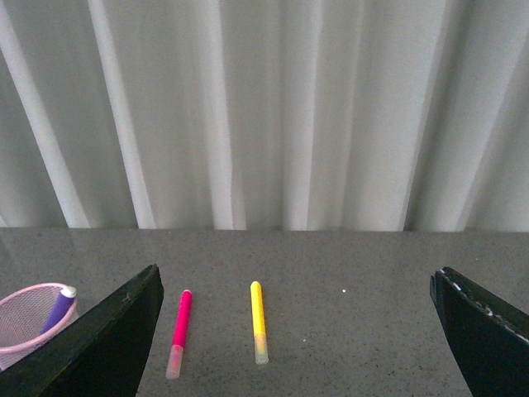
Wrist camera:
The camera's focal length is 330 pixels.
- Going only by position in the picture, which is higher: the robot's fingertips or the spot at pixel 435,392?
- The robot's fingertips
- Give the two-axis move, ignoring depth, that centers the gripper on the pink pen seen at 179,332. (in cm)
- 12.0 cm to the left, 29.0 cm down
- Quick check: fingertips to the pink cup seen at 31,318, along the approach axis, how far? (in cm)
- Approximately 19.1 cm
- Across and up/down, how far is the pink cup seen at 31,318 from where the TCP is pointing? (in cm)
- 28.8 cm to the left, 24.6 cm down
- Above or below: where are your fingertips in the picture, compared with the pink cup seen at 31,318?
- Above
